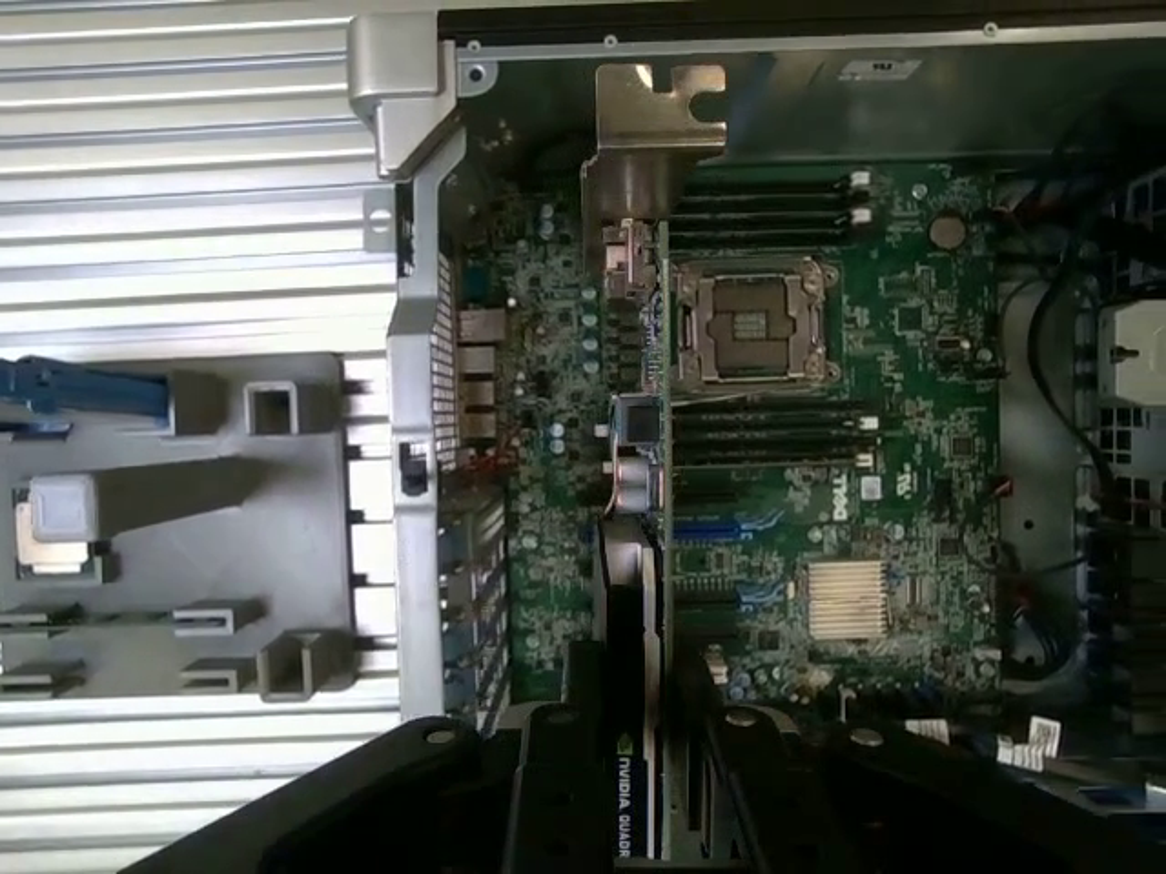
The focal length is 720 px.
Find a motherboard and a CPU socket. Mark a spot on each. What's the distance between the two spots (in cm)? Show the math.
Motherboard: at (791, 381), depth: about 40.6 cm
CPU socket: at (751, 317), depth: about 40.7 cm
Gap in the image plane: about 4.3 cm
Depth gap = 40.7 - 40.6 = 0.1 cm
Distance = sqrt(gap in the image plane^2 + depth gap^2) = sqrt(4.3^2 + 0.1^2) = 4.3 cm
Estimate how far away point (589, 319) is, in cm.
40.3
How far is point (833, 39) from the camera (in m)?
0.259
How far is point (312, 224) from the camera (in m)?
0.433
